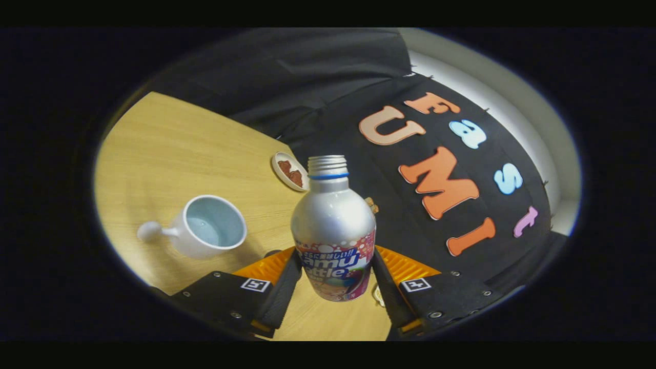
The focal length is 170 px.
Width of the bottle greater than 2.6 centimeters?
Yes.

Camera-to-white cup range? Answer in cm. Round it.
Roughly 19 centimeters.

